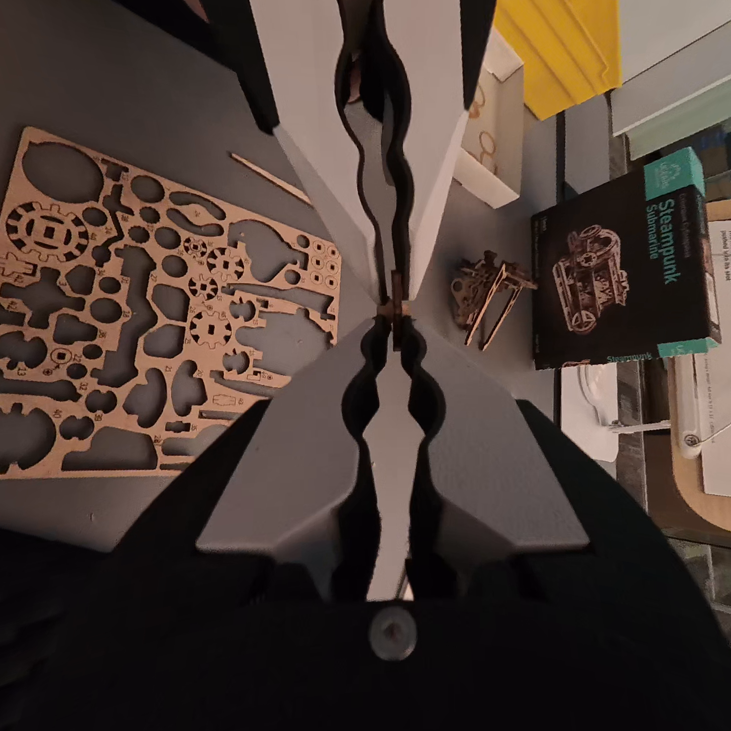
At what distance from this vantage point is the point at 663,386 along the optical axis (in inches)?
97.41

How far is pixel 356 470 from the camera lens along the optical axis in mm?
78

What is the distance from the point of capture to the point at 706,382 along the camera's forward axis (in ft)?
1.198

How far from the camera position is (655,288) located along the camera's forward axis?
354mm

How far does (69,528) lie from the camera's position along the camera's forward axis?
0.203 meters

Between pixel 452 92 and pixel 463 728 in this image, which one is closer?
pixel 463 728

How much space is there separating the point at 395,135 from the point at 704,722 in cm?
15.1

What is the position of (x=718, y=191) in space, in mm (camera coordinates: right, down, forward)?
(2796, -1378, 2885)

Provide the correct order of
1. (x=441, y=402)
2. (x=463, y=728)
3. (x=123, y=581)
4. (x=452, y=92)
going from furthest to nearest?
(x=452, y=92) → (x=441, y=402) → (x=123, y=581) → (x=463, y=728)

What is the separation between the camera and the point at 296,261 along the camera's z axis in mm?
286

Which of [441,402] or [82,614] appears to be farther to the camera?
[441,402]

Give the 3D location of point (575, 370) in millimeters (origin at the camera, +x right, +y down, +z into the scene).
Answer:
(282, 6, 511)

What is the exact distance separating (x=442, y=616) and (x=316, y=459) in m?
0.038

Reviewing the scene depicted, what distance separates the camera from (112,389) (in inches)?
8.41

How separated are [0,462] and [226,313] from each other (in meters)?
0.121

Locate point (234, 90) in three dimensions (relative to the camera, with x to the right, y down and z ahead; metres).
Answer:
(-0.086, -0.185, 0.273)

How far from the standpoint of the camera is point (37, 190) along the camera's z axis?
205 millimetres

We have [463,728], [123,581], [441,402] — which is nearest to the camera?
[463,728]

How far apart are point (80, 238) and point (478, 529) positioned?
236 mm

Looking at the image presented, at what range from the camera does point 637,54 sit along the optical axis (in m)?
2.599

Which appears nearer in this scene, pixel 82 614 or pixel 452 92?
pixel 82 614

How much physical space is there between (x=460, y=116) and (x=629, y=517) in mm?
123
